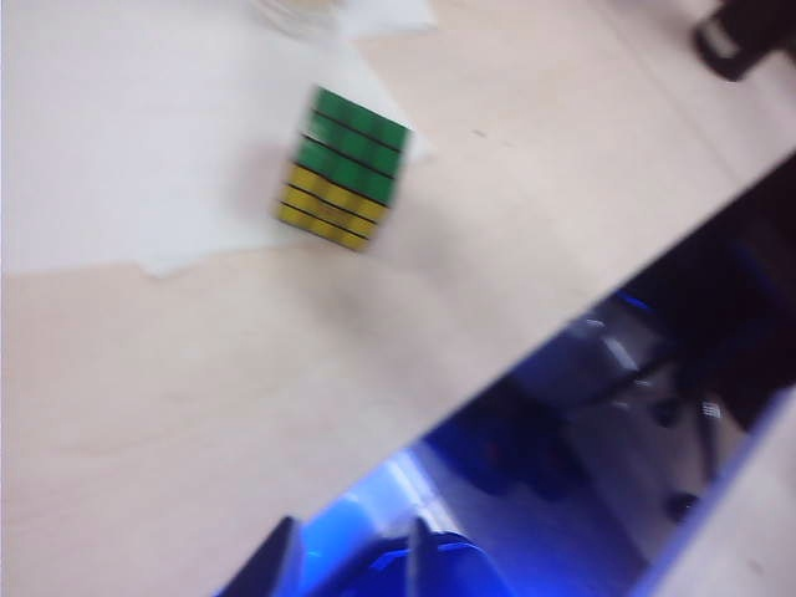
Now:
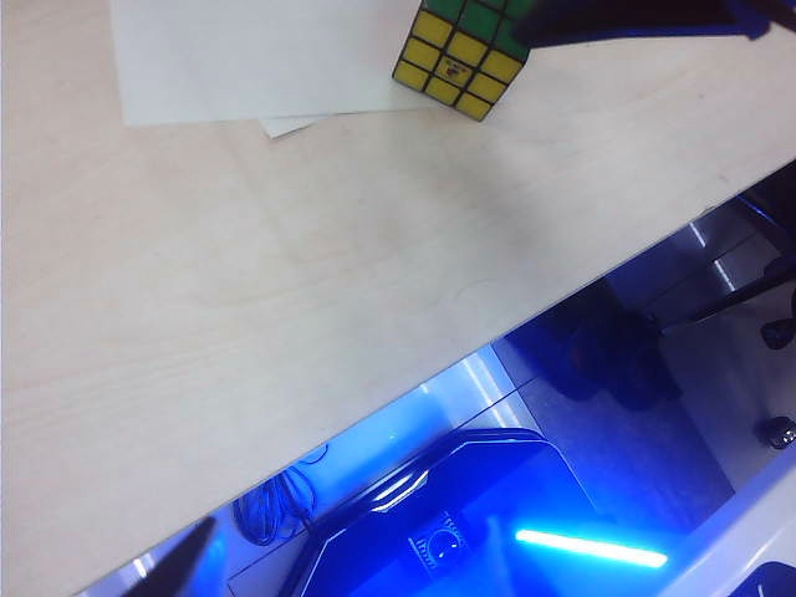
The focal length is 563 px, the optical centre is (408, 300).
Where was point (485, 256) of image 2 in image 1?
[372, 378]
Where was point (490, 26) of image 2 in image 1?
[358, 178]
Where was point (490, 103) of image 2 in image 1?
[367, 239]
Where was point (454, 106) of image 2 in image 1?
[335, 241]
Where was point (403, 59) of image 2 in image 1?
[283, 202]
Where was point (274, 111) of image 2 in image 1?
[158, 254]
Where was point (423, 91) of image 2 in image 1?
[305, 229]
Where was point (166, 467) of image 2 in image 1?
out of view
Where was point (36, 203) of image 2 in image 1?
out of view
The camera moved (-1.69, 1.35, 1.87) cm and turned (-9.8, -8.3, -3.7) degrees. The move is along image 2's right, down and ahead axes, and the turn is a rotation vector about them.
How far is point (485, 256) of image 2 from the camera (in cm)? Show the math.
Match in image 1: (372, 378)
Lens distortion: small
With the camera's turn undone = (372, 378) rotated by (9.8, 8.3, 3.7) degrees = (452, 281)
Shift in x = 452 - 485 = -33 px
Pixels from centre = 452 - 408 = 44 px
Depth = (focal length * move right - pixels from centre * move ahead) / shift = (563 * (-1.69) - 44 * 1.87) / (-33) = (-951.47 - 82.28) / (-33) = -1033.75 / (-33) = 31.3 cm
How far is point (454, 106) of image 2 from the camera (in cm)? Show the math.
Match in image 1: (335, 241)
Lens distortion: small
With the camera's turn undone = (335, 241) rotated by (9.8, 8.3, 3.7) degrees = (423, 140)
Shift in y = 140 - 106 = 34 px
Pixels from centre = 140 - 300 = -160 px
Depth = (focal length * move down - pixels from centre * move ahead) / shift = (563 * 1.35 - (-160) * 1.87) / 34 = (760.05 - (-299.2)) / 34 = 1059.25 / 34 = 31.2 cm
